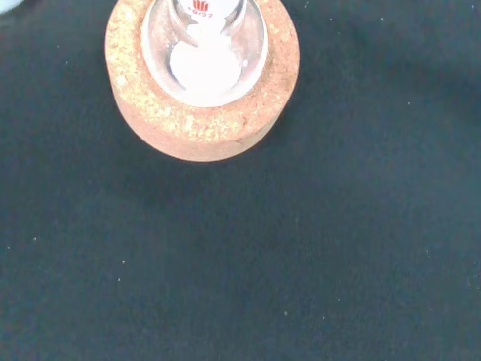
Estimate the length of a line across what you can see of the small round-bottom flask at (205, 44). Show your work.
Real size ≈ 4.9 cm
Opposite edges: (141, 44), (267, 44)
Size in pixels = 267 - 141 = 126 px
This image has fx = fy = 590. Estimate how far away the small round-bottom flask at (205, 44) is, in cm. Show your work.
Distance = focal length · real size / size in pixels = 590 · 4.9 / 126 = 22.9 cm
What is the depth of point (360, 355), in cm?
25.9
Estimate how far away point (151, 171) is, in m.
0.260
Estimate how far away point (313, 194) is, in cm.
26.9
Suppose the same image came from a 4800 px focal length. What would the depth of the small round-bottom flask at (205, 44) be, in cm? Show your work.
Distance = focal length · real size / size in pixels = 4800 · 4.9 / 126 = 186.7 cm
